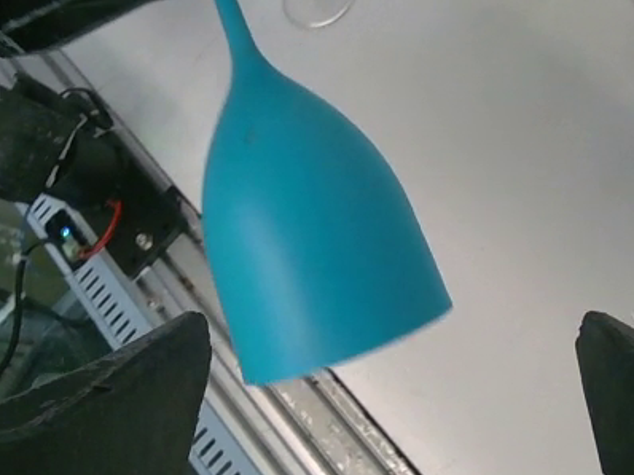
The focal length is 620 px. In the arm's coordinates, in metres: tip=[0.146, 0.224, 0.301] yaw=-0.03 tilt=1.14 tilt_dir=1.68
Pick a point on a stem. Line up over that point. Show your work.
Stem: pixel (244, 48)
Where the gripper would land: (522, 368)
Offset right in the image ≈ -0.068 m
Offset up in the image ≈ 0.107 m
Image right, in the arm's axes = (cos(yaw), sin(yaw)) = (cos(-0.03), sin(-0.03)) = (1.000, -0.030)
Image up, in the arm's axes = (-sin(yaw), cos(yaw)) = (0.030, 1.000)
Move = offset right · image right + offset up · image up = -0.068 · (1.000, -0.030) + 0.107 · (0.030, 1.000) = (-0.065, 0.109) m
New position = tip + move = (0.146, 0.224) + (-0.065, 0.109) = (0.081, 0.333) m
Length of the move = √((-0.065)² + 0.109²) = 0.127 m
Already lined up (within 0.02 m)? 0.127 ≥ 0.02, so no
